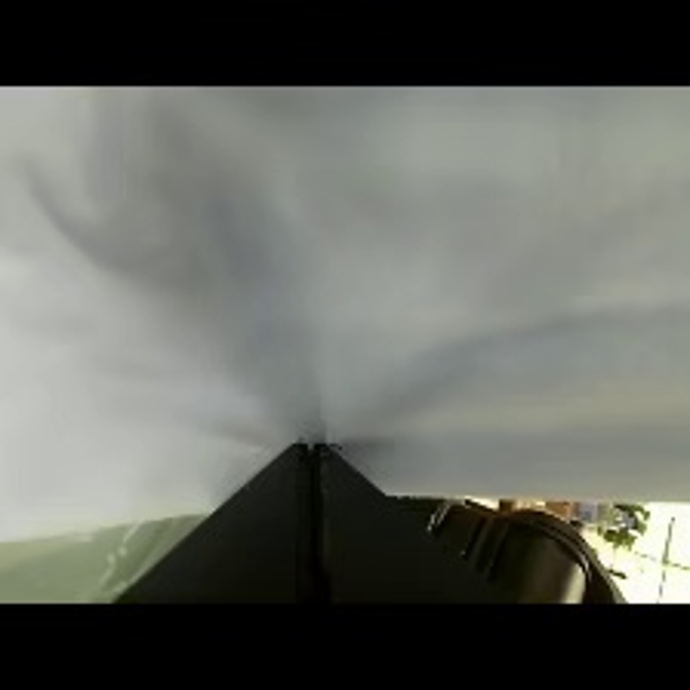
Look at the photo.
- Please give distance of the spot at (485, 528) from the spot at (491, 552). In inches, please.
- 0.5 inches
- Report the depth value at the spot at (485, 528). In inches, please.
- 15.0 inches
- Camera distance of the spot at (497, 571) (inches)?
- 14.4 inches
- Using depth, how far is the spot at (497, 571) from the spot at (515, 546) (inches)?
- 0.6 inches
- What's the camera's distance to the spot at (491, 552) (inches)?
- 14.7 inches
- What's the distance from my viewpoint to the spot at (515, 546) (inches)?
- 14.5 inches
